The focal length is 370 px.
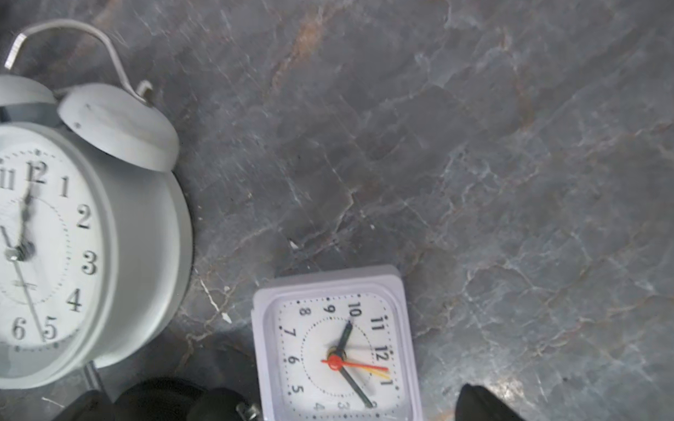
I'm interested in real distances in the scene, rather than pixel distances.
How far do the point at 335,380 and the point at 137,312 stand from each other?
0.284 feet

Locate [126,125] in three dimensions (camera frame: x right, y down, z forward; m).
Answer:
(-0.080, -0.030, 0.128)

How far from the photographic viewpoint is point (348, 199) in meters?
0.171

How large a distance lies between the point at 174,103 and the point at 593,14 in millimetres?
187

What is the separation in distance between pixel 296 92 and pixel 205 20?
0.060 meters

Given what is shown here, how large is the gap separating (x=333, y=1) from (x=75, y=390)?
0.755 feet

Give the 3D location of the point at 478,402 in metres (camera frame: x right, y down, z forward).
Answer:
(0.033, 0.042, 0.095)

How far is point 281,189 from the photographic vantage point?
173 millimetres

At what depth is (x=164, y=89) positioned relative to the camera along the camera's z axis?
0.177 metres

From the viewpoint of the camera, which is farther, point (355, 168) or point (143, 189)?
point (355, 168)

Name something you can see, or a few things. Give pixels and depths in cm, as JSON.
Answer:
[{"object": "small lilac clock", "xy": [335, 358], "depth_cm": 14.4}]

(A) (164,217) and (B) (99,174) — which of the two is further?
(A) (164,217)

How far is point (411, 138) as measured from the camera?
16.9 centimetres

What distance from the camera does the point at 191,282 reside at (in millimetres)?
176

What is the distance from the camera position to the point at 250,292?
0.174 meters

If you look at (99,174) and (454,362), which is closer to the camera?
(99,174)

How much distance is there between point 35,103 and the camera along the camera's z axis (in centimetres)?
14.6

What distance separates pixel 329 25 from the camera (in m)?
0.171
